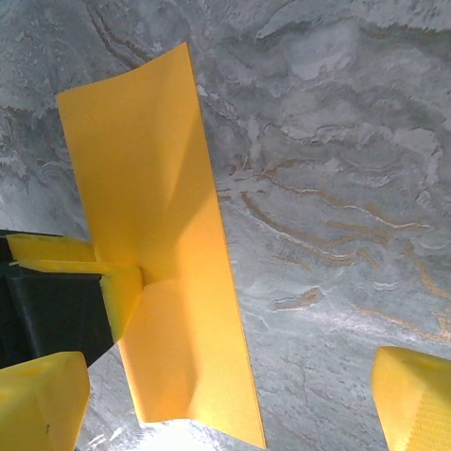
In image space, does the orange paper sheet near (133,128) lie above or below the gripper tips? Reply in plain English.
The orange paper sheet near (133,128) appears above the gripper tips in the image.

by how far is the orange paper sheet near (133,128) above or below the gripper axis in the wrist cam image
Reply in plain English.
Approximately 37 millimetres up.

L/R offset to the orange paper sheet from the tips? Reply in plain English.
It comes to 49 millimetres to the left.

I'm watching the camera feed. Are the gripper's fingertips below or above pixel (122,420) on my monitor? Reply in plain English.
In the 2D image, the gripper's fingertips are above pixel (122,420).

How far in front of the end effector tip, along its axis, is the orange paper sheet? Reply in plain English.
That'd be 128 millimetres.

